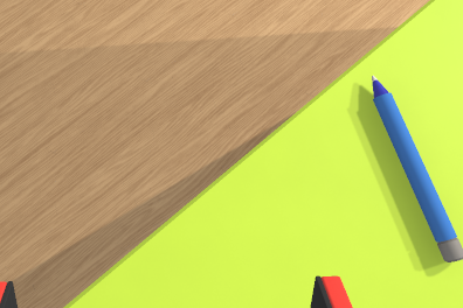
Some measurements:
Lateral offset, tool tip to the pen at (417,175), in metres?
0.124 m right.
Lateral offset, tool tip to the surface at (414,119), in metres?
0.132 m right.
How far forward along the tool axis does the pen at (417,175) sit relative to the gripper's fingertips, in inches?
3.7 in.
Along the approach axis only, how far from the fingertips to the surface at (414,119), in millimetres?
121 mm.
